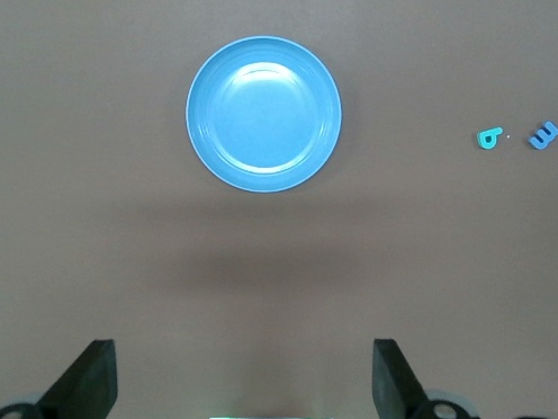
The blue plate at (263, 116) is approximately 20 cm in width.
